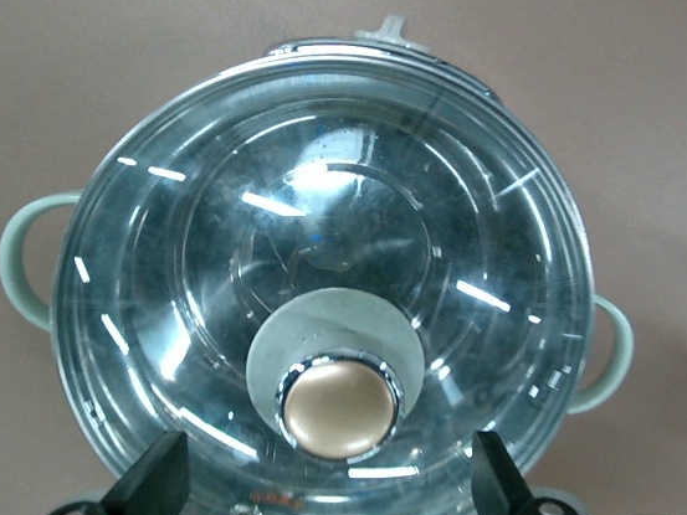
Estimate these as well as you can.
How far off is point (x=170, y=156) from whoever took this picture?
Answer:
It's about 20.7 cm away.
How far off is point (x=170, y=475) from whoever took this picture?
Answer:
It's about 13.8 cm away.
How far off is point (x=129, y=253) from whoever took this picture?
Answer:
It's about 22.2 cm away.
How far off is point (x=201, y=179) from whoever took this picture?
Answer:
It's about 22.2 cm away.
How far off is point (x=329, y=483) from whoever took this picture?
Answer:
It's about 23.3 cm away.
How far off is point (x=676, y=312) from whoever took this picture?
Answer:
It's about 37.0 cm away.
